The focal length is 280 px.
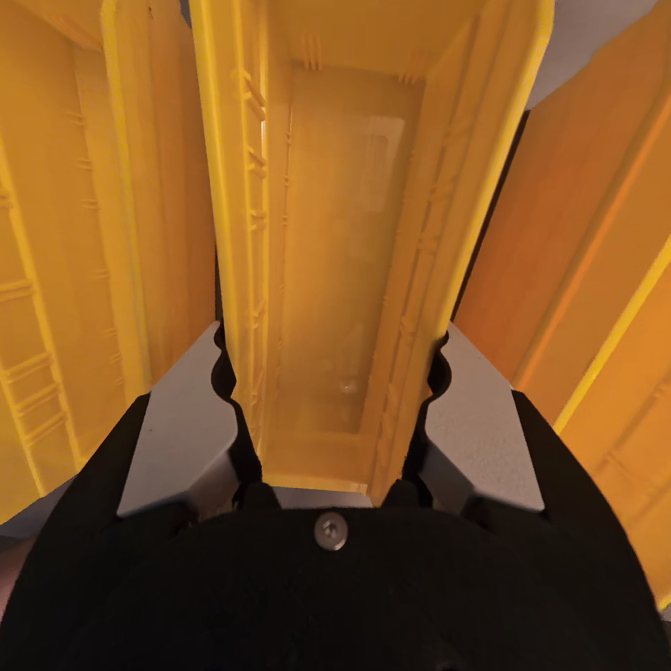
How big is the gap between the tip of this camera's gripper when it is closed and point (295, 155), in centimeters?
10.2

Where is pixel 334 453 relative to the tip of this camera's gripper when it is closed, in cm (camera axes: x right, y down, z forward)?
(0.1, 11.1, 7.9)

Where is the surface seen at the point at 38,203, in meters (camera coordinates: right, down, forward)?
(-0.164, -0.073, 0.156)

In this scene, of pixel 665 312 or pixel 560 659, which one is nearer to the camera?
pixel 560 659

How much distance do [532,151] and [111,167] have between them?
9.98 inches

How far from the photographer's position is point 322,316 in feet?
0.70

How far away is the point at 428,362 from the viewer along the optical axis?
0.402 feet

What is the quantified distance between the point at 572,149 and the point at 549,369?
95mm

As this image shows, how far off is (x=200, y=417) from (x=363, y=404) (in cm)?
18.0

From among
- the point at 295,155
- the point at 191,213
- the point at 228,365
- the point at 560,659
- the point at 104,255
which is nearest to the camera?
the point at 560,659

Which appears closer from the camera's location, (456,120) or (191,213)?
(456,120)

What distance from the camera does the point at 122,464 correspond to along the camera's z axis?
0.07 m

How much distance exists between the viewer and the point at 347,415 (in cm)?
24.7

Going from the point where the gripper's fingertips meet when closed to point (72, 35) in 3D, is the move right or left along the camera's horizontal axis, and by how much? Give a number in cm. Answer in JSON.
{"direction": "left", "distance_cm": 14.0}

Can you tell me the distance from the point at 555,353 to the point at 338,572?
0.11 meters

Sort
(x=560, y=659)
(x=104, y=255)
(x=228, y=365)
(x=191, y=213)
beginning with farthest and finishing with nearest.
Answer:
(x=104, y=255), (x=191, y=213), (x=228, y=365), (x=560, y=659)

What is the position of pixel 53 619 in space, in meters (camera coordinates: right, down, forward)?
(-0.044, 0.044, 0.044)

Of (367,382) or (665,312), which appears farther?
(367,382)

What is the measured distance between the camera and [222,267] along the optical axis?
10.9cm

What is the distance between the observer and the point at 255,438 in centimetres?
17.3

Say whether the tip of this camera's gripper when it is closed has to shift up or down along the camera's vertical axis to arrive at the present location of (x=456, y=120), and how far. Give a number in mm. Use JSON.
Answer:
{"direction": "up", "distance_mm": 75}

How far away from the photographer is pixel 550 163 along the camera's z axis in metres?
0.13

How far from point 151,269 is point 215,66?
0.07 meters

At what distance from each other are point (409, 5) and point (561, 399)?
0.16 meters

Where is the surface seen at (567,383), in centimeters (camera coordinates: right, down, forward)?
(8.4, 1.7, 10.2)

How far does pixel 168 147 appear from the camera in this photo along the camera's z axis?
0.391 ft

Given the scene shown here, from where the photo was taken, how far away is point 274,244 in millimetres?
164
